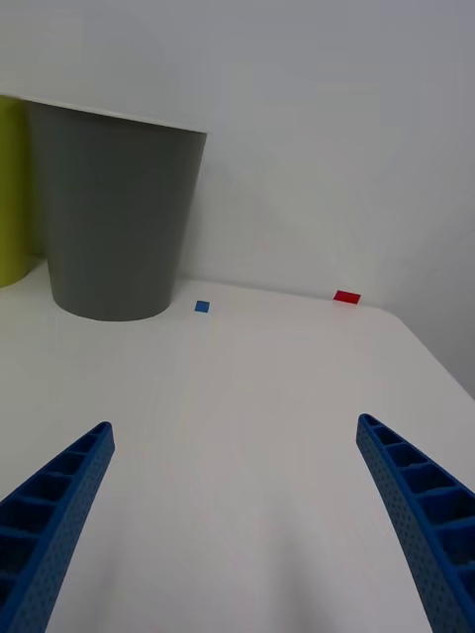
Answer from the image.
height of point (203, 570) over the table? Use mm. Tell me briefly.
Its height is 0 millimeters.
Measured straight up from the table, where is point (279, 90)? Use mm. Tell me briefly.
It's 297 millimeters up.
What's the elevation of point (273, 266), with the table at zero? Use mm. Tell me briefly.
Its height is 44 millimeters.
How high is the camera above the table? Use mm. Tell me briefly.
The camera is at 228 millimeters.
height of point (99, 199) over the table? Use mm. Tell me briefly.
Its height is 147 millimeters.
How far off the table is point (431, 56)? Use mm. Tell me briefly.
It's 370 millimeters up.
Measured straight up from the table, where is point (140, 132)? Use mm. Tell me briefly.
It's 217 millimeters up.
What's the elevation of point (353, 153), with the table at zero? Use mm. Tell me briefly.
Its height is 237 millimeters.
